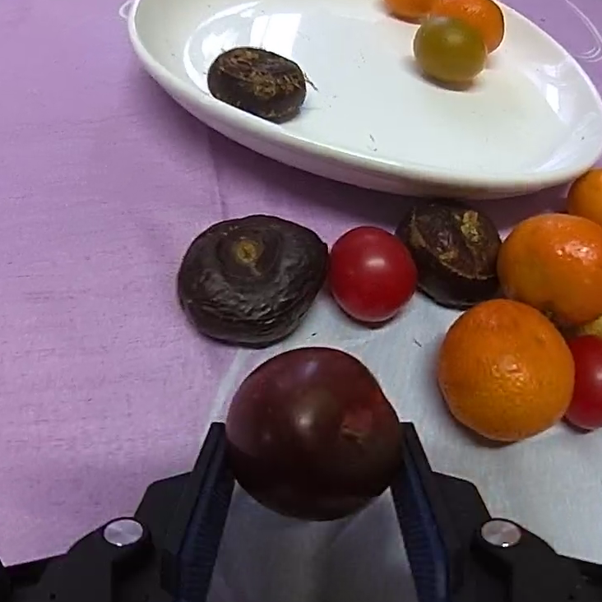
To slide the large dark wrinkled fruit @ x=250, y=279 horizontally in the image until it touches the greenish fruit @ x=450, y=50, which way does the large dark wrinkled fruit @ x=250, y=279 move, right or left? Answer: right
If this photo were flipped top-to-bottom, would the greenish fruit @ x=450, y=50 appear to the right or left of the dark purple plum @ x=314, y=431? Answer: right
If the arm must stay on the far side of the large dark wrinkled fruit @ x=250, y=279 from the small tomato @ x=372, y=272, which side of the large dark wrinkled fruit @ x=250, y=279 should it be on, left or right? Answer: left
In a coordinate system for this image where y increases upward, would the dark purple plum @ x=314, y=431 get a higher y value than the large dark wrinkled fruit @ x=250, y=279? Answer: no
